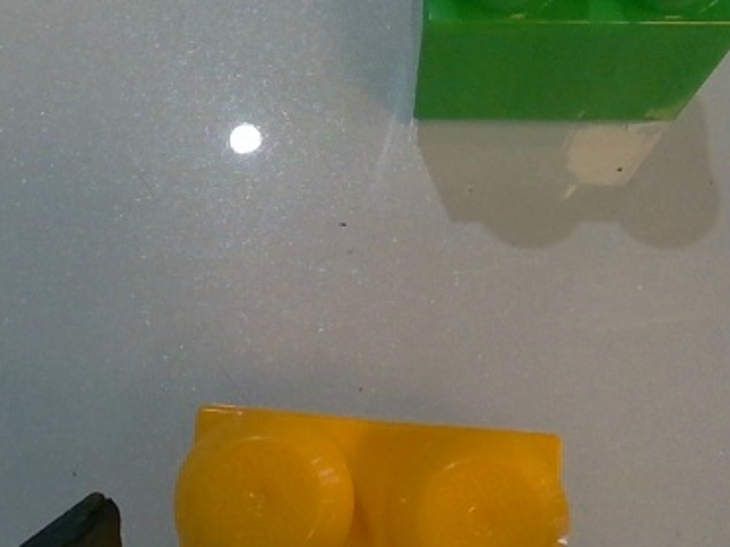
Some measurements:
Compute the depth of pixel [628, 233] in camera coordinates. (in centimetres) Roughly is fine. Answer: 19 cm
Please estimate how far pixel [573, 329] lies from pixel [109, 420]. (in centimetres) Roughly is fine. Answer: 11 cm
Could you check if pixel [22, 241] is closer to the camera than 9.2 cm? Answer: no
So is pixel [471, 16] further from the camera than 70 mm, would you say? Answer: yes
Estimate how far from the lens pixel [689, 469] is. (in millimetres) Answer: 168 mm
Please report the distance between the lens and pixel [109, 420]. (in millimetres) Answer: 172 mm
